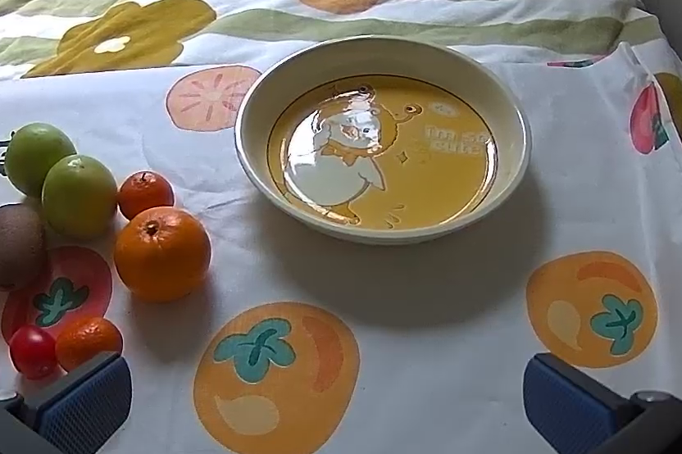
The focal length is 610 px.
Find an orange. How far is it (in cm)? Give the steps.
Position in the image: (161, 247)
Opposite edges: (125, 283), (201, 225)
Size in pixels = sqrt((201 - 125)**2 + (283 - 225)**2) = 96 px
Physical size ~ 5.7 cm
Distance = focal length * physical size / size in pixels = 610 * 5.7 / 96 = 36.2 cm
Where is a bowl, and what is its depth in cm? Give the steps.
Position in the image: (380, 140)
Opposite edges: (235, 128), (528, 153)
Size in pixels = sqrt((528 - 235)**2 + (153 - 128)**2) = 294 px
Physical size ~ 19.6 cm
Distance = focal length * physical size / size in pixels = 610 * 19.6 / 294 = 40.7 cm
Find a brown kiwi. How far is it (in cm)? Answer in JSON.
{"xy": [11, 233], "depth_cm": 35.9}
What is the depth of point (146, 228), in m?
0.34
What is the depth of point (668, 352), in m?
0.32
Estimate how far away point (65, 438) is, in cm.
9.6
